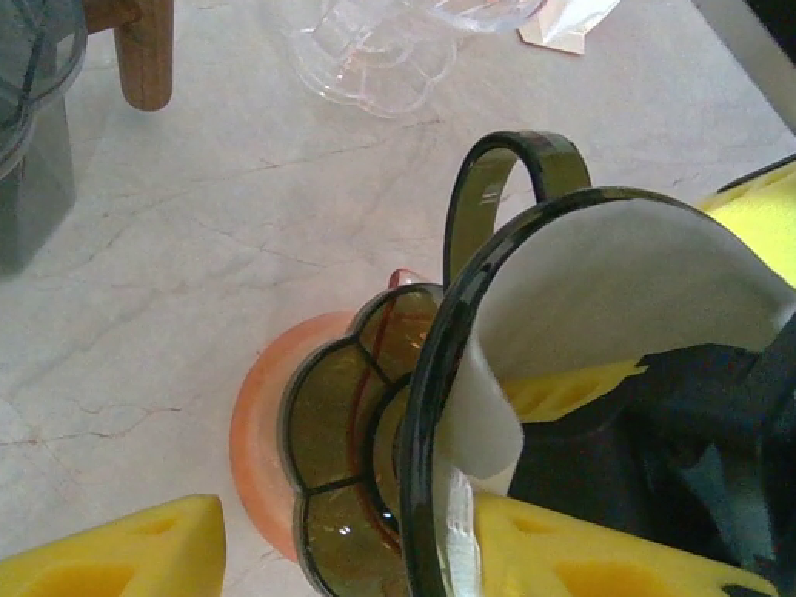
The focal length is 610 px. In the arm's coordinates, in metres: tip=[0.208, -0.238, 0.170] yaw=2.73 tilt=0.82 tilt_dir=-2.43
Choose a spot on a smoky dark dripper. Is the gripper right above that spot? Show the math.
Smoky dark dripper: at (431, 391)
Spot straight below the gripper: (171, 492)
Offset right in the picture: about 0.009 m
Offset up in the picture: about 0.020 m
Picture right, in the arm's axes = (cos(yaw), sin(yaw)) = (cos(2.73), sin(2.73)) = (-0.916, 0.400)
Picture up, in the arm's axes = (-sin(yaw), cos(yaw)) = (-0.400, -0.916)
Move = offset right * picture right + offset up * picture up = 0.009 * (-0.916, 0.400) + 0.020 * (-0.400, -0.916) = (-0.016, -0.015) m
Goal = tip + move = (0.208, -0.238) + (-0.016, -0.015) = (0.192, -0.253) m
Length of the move = sqrt((-0.016)^2 + (-0.015)^2) = 0.022 m
Lined up (within 0.02 m)? 0.022 >= 0.02, so no
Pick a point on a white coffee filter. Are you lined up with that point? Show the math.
White coffee filter: at (608, 283)
Spot straight below the gripper: (171, 492)
Offset right in the picture: about 0.052 m
Offset up in the picture: about 0.043 m
Picture right, in the arm's axes = (cos(yaw), sin(yaw)) = (cos(2.73), sin(2.73)) = (-0.916, 0.400)
Picture up, in the arm's axes = (-sin(yaw), cos(yaw)) = (-0.400, -0.916)
Move = offset right * picture right + offset up * picture up = 0.052 * (-0.916, 0.400) + 0.043 * (-0.400, -0.916) = (-0.065, -0.019) m
Goal = tip + move = (0.208, -0.238) + (-0.065, -0.019) = (0.143, -0.257) m
Length of the move = sqrt((-0.065)^2 + (-0.019)^2) = 0.068 m
Lined up (within 0.02 m)? 0.068 >= 0.02, so no
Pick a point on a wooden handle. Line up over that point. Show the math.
Wooden handle: at (139, 5)
Spot straight below the gripper: (171, 492)
Offset right in the picture: about -0.032 m
Offset up in the picture: about 0.144 m
Picture right, in the arm's axes = (cos(yaw), sin(yaw)) = (cos(2.73), sin(2.73)) = (-0.916, 0.400)
Picture up, in the arm's axes = (-sin(yaw), cos(yaw)) = (-0.400, -0.916)
Move = offset right * picture right + offset up * picture up = -0.032 * (-0.916, 0.400) + 0.144 * (-0.400, -0.916) = (-0.028, -0.145) m
Goal = tip + move = (0.208, -0.238) + (-0.028, -0.145) = (0.180, -0.383) m
Length of the move = sqrt((-0.028)^2 + (-0.145)^2) = 0.148 m
Lined up already (within 0.02 m)? 0.148 >= 0.02, so no
